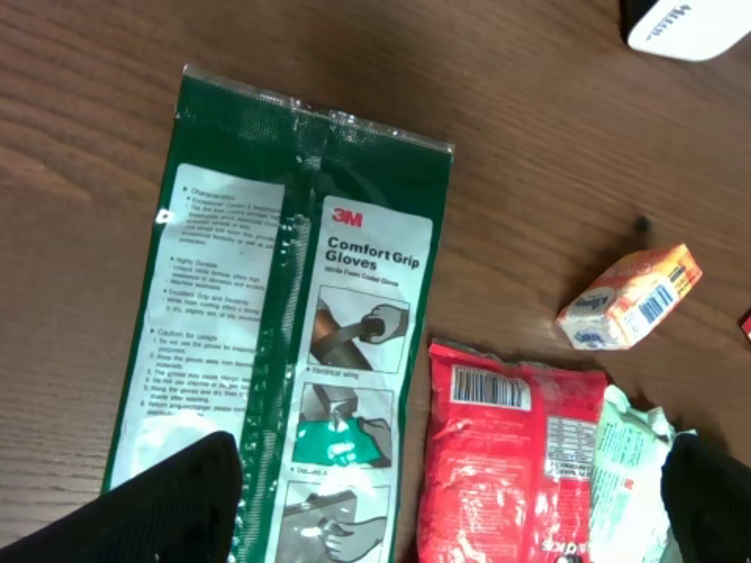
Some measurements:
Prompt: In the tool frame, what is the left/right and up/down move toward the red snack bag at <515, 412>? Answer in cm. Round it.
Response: Go 4 centimetres right and 10 centimetres down.

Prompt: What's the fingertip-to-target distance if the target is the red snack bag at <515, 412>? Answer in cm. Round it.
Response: That's about 18 centimetres.

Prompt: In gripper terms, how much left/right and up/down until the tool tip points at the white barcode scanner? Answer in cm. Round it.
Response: Just 16 centimetres right and 8 centimetres up.

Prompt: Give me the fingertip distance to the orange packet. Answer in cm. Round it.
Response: Distance is 22 centimetres.

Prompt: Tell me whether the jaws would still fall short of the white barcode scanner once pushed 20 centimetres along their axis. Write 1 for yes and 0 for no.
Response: 1

